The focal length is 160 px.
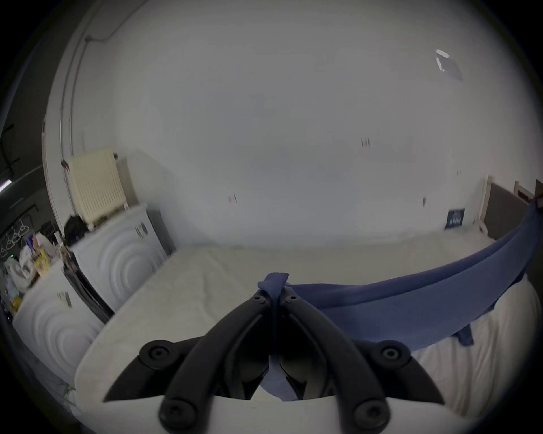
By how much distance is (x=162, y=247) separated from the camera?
0.930m

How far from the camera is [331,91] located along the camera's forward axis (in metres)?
0.484

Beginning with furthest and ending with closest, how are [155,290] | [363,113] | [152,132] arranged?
1. [152,132]
2. [155,290]
3. [363,113]

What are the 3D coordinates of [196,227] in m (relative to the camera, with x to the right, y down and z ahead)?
(-0.469, 0.061, 0.942)

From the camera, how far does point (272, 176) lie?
698mm

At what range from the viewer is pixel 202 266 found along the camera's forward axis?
692mm

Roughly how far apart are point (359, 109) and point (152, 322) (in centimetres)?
113.9

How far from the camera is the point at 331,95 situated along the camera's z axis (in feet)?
1.612

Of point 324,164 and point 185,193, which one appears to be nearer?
point 324,164

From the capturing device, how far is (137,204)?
3.347ft

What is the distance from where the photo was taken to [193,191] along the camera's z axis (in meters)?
0.830

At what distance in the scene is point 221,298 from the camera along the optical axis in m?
0.506

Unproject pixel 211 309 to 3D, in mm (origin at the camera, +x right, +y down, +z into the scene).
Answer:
(-203, 311, 462)

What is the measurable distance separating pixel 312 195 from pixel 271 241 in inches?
12.92

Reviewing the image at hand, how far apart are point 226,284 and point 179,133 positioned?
2.575 feet

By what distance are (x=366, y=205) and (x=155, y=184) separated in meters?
1.231

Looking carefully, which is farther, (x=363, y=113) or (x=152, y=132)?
(x=152, y=132)

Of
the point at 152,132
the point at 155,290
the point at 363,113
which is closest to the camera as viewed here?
the point at 363,113

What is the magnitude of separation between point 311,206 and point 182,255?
73.7 cm

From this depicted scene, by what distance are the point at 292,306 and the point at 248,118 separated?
719mm

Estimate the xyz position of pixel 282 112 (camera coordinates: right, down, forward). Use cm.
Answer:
(4.2, -42.9, 56.8)

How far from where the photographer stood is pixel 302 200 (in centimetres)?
71.2
